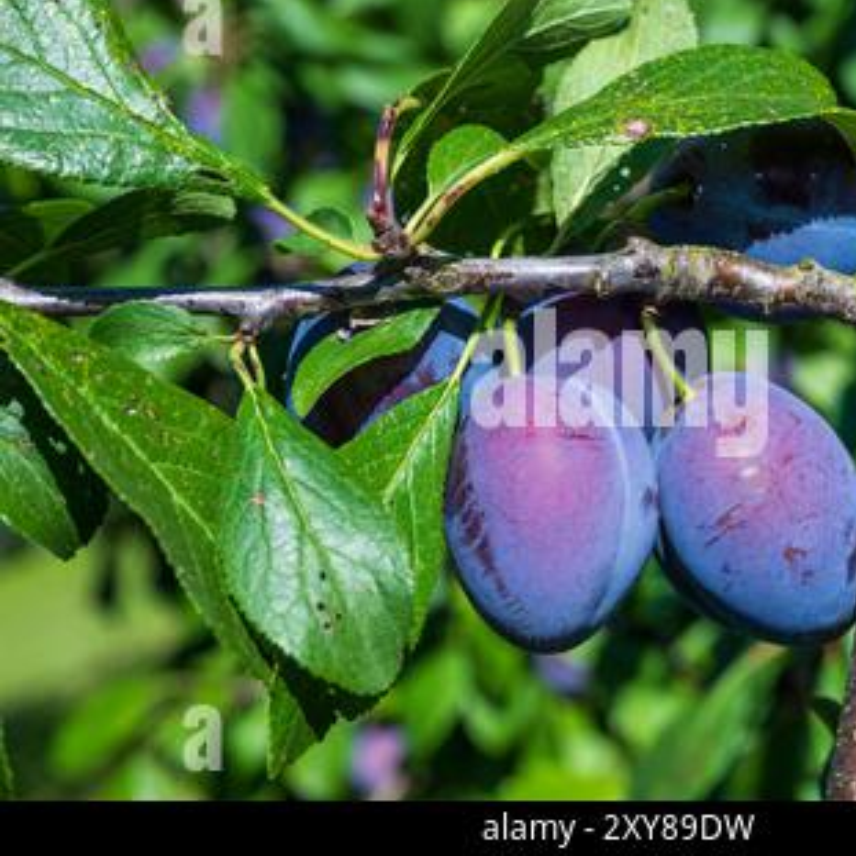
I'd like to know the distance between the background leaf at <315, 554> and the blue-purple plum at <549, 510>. Roughly 49 mm.
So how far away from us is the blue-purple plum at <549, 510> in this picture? The blue-purple plum at <549, 510> sits about 468 mm away.
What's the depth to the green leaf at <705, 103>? It's 453 mm away.
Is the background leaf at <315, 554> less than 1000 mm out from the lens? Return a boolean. true
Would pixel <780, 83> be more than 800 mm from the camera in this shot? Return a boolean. false
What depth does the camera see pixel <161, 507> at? The camera is 426 mm from pixel <161, 507>.
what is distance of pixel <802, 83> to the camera 456 mm, roughly.
